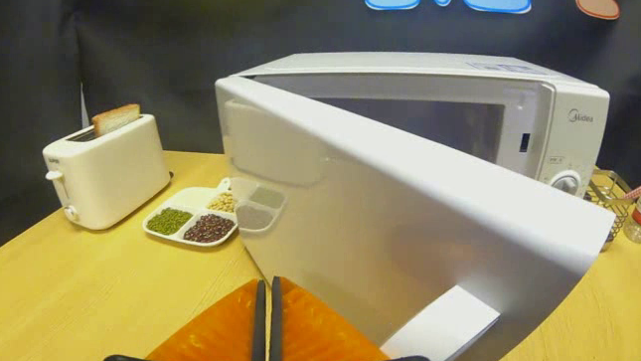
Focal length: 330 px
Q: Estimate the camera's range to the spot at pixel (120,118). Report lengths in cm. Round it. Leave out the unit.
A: 46
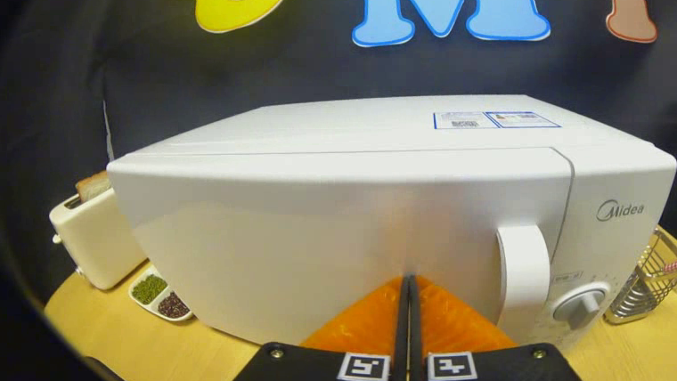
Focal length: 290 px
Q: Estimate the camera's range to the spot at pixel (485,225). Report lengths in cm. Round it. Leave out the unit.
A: 11
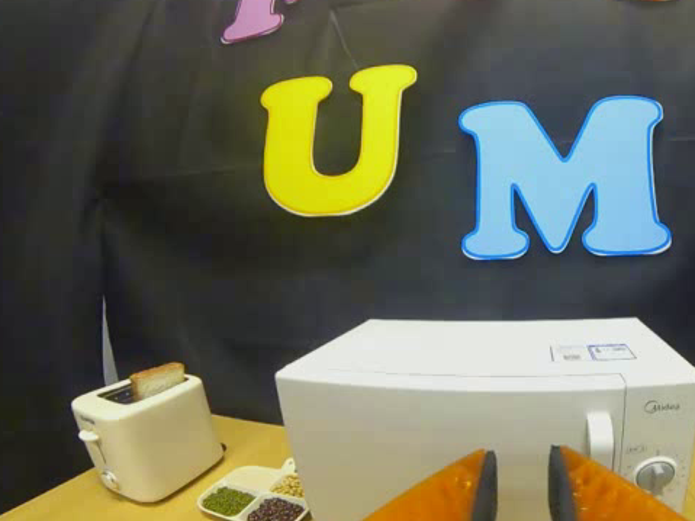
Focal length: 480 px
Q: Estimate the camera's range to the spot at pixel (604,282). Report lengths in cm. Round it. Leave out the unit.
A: 67
